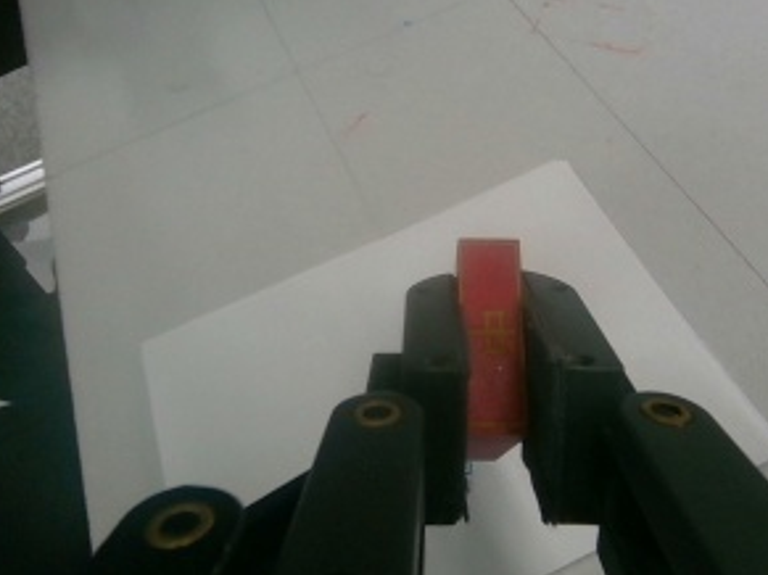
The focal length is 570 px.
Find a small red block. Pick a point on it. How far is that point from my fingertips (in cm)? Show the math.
Where the fingertips would meet: at (479, 333), depth ≈ 11.2 cm
Small red block: at (489, 320), depth ≈ 9.7 cm
Forward = object depth − fingertip depth = 9.7 − 11.2 = -1.5 cm
Right of the fingertips ≈ 0.1 cm
Down from the fingertips ≈ -0.3 cm
Straight-line distance = √(forward² + right² + down²) = √((-1.5)² + 0.1² + (-0.3)²) = 1.5 cm
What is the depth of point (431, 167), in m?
0.20
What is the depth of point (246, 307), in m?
0.18
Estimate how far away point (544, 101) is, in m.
0.21
